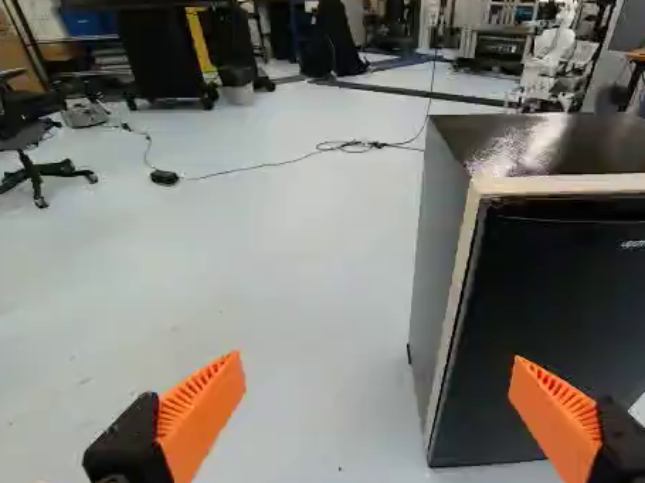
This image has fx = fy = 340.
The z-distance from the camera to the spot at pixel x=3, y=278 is 69 inches.
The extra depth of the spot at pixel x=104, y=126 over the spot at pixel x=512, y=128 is 129 inches.
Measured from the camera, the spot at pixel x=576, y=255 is 17 inches away.
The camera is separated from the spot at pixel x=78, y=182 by 107 inches.
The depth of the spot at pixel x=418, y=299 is 35 inches.
